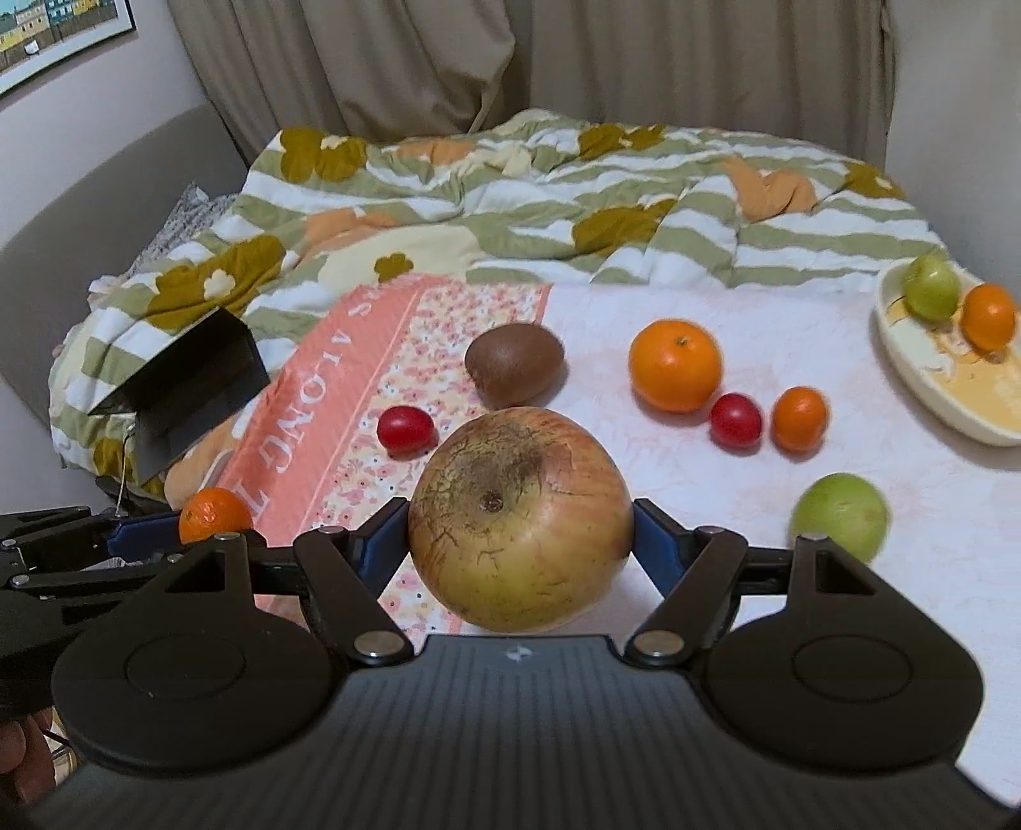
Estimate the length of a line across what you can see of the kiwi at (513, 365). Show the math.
Real span ≈ 6.3 cm
Edge pixels: (466, 370), (566, 360)
Span in the image = √((566 - 466)² + (370 - 360)²) = 100 px
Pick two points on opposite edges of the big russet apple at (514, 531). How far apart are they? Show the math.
Real span ≈ 6.0 cm
Edge pixels: (459, 617), (582, 427)
Span in the image = √((582 - 459)² + (617 - 427)²) = 226 px
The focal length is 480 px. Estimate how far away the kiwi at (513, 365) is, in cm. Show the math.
Distance = focal length · real span / span in the image = 480 · 6.3 / 100 = 30.2 cm
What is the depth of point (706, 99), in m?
1.124
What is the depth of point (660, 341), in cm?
26.5
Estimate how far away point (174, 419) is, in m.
0.661
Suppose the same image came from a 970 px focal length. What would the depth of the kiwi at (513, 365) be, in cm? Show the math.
Distance = focal length · real span / span in the image = 970 · 6.3 / 100 = 61.1 cm
